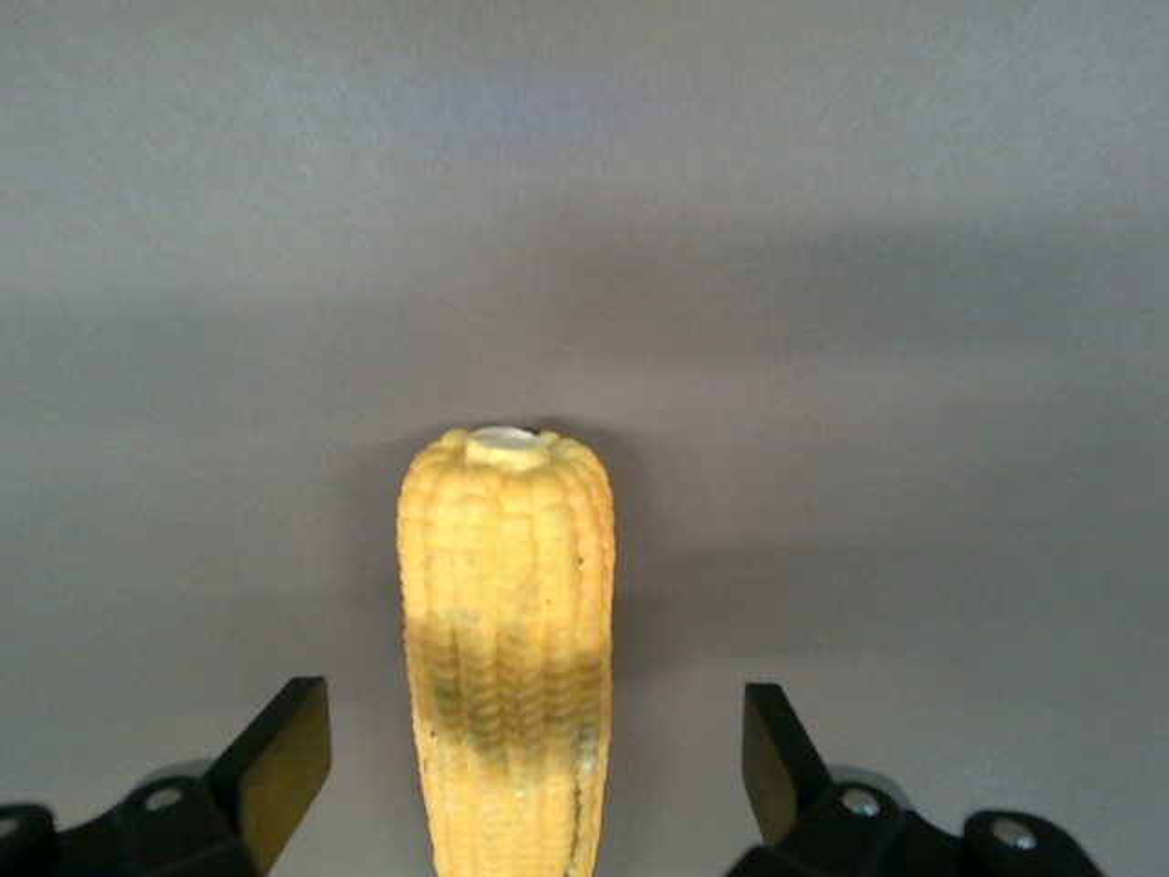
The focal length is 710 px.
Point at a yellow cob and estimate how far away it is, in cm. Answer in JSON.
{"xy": [505, 510], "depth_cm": 14.1}
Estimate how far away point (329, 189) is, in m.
0.163
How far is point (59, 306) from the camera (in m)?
0.171
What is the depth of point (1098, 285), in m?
0.170
